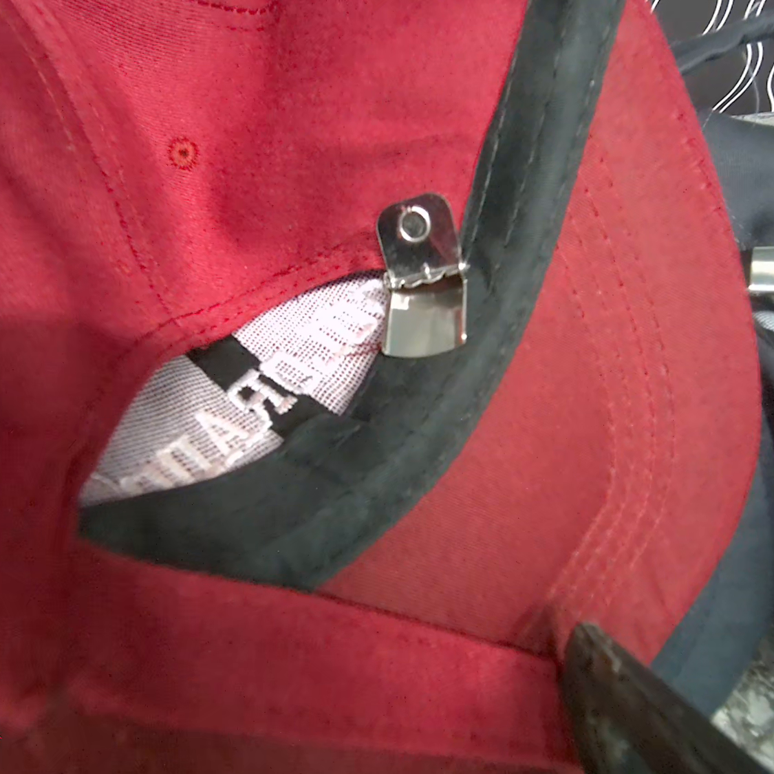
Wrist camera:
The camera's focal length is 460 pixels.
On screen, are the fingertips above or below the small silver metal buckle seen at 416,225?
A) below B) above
A) below

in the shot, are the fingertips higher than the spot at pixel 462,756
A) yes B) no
A) yes

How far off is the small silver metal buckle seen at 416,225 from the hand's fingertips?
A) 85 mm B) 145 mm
A) 85 mm

